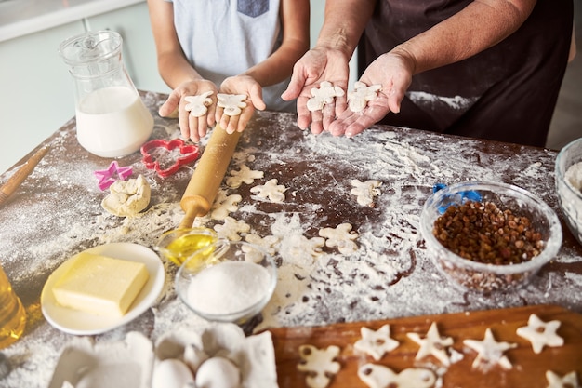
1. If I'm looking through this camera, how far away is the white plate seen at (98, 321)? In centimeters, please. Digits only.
96.0
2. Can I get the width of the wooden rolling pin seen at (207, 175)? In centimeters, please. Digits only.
4.4
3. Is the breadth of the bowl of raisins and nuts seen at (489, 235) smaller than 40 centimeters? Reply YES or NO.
YES
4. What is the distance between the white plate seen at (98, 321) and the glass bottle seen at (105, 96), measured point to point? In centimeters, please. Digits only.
41.4
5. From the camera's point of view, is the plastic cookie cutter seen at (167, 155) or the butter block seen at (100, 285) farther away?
plastic cookie cutter
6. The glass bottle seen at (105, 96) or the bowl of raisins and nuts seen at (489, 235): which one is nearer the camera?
bowl of raisins and nuts
